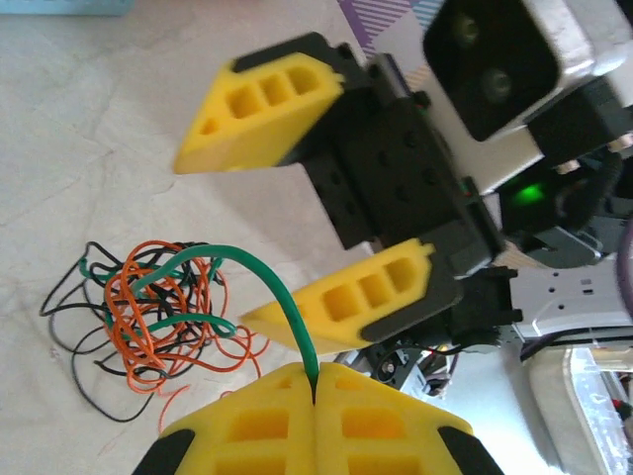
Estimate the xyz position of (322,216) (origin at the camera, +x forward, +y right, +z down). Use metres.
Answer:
(0.466, 0.014, -0.027)

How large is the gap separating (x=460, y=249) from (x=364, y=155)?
2.28 inches

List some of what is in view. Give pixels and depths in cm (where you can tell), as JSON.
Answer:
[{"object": "table", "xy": [109, 89], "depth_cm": 32.7}, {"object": "cables", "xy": [158, 317]}]

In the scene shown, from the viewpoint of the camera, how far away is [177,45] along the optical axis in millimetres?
388

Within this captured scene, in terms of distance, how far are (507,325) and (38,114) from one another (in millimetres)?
451

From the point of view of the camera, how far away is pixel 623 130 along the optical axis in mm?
95

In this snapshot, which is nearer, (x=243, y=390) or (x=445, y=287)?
(x=243, y=390)

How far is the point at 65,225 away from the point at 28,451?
0.145 meters

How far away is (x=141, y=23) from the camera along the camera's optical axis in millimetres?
366

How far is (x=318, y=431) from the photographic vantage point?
62 millimetres

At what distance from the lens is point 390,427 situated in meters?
0.071

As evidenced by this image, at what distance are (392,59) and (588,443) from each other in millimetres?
790

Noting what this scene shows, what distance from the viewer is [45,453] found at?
0.236m

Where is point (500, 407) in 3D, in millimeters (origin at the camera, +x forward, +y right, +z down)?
(633, 313, 277)

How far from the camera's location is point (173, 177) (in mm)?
346

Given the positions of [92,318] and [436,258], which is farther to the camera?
[92,318]

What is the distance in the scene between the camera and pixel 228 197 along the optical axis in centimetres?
38.0

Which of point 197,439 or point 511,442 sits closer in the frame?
point 197,439
